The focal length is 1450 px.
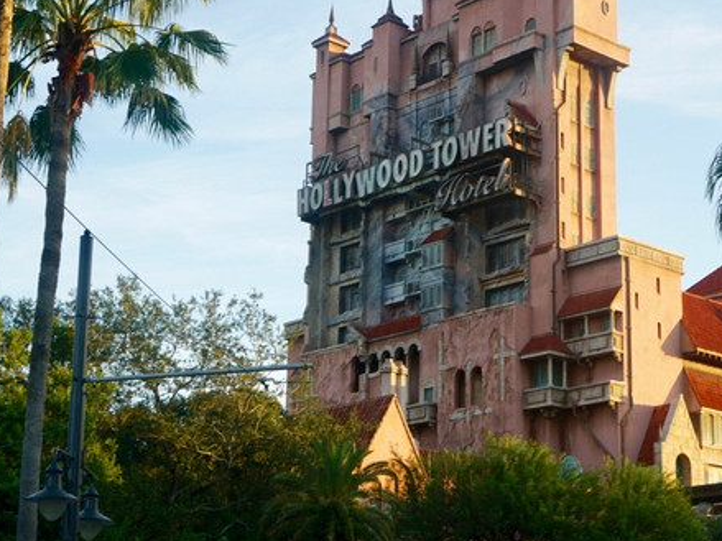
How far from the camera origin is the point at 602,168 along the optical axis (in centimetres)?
7820

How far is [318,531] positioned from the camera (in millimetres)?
45667

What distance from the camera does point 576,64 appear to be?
3058 inches

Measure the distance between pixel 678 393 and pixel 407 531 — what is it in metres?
27.4

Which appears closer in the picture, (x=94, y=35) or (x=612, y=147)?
(x=94, y=35)

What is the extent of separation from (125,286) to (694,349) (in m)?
32.2

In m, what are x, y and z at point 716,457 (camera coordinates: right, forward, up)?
(18.09, 73.10, -9.55)

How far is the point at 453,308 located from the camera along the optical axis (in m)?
77.7

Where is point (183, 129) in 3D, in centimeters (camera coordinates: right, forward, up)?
(-323, 2662, 258)

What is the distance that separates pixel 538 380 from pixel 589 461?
4.75m

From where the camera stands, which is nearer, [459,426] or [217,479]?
[217,479]

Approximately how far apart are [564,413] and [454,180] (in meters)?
14.3

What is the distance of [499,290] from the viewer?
77367 mm

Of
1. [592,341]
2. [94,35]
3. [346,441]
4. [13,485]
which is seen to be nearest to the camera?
[94,35]

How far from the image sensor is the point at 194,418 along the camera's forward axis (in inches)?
1923

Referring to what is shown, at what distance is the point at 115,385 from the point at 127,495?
8836mm

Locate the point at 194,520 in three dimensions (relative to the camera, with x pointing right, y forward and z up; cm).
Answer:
(-544, 4782, -820)

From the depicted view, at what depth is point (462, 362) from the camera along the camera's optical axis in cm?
7482

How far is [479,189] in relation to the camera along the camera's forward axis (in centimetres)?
7600

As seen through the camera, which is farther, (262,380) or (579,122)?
(579,122)

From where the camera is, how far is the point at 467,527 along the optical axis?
49.1 m

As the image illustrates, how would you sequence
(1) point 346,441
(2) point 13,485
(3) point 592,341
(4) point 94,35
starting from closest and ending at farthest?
(4) point 94,35
(2) point 13,485
(1) point 346,441
(3) point 592,341

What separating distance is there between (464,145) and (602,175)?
7768 mm
